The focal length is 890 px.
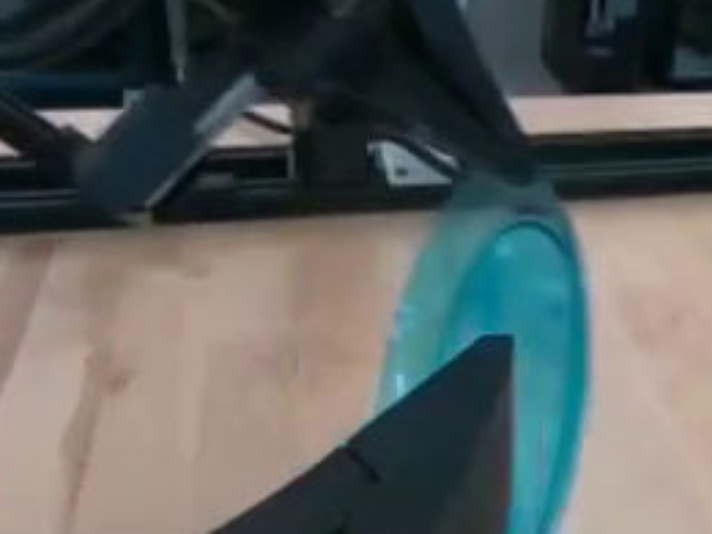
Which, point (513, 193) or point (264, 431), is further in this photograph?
point (264, 431)

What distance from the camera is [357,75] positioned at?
26.0 centimetres

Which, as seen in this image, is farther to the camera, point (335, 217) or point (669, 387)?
point (335, 217)

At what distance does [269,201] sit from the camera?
60.3 cm

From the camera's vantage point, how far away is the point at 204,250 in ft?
1.899

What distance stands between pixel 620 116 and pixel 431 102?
0.502 metres

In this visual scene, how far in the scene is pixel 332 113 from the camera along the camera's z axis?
0.294 metres

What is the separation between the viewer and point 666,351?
0.480 metres

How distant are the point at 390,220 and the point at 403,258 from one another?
1.83 inches

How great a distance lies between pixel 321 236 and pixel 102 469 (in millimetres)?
210

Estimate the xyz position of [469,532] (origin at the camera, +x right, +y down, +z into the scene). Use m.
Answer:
(0.010, 0.023, 0.076)

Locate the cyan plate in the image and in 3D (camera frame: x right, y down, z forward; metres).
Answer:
(546,327), at (0.059, 0.019, 0.271)

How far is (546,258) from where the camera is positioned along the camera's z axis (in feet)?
0.900

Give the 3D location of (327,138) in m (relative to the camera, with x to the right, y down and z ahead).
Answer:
(-0.016, -0.084, 0.594)

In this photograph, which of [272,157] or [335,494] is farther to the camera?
[272,157]

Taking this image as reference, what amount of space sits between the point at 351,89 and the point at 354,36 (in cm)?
1.5

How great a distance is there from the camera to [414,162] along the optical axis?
626 mm

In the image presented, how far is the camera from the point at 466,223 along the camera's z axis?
31.0cm
